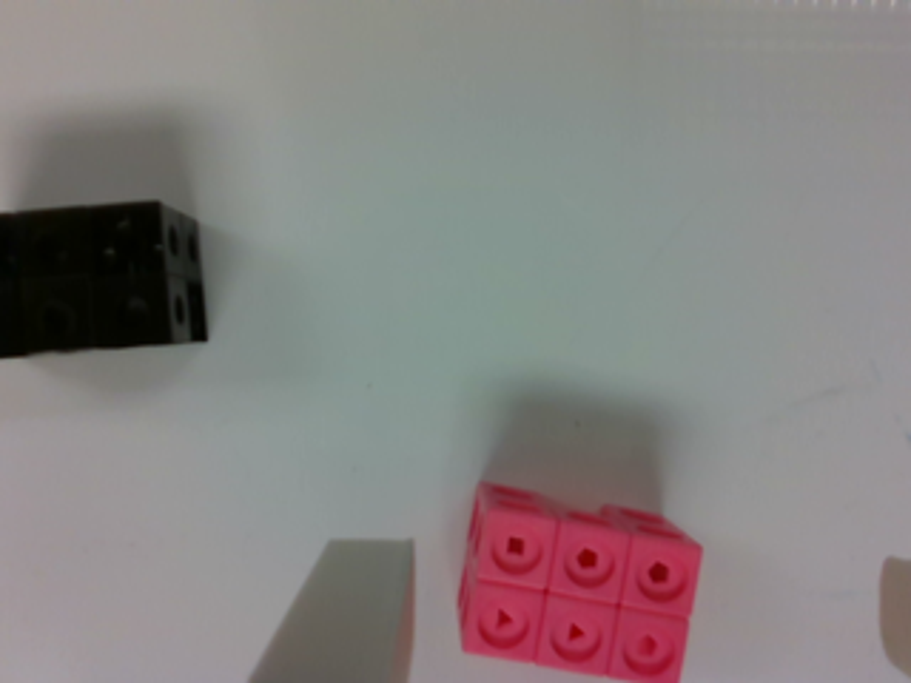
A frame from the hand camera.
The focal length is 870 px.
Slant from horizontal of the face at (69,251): 2°
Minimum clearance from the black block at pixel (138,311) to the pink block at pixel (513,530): 3.6 inches
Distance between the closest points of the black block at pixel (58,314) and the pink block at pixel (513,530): 4.4 inches
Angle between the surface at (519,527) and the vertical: 76°
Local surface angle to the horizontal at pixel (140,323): 6°
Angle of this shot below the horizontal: 88°
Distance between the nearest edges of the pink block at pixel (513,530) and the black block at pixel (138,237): 4.1 inches
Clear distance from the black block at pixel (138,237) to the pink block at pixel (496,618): 4.5 inches
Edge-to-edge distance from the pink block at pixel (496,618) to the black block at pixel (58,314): 4.7 inches
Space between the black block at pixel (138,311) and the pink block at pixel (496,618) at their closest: 4.0 inches
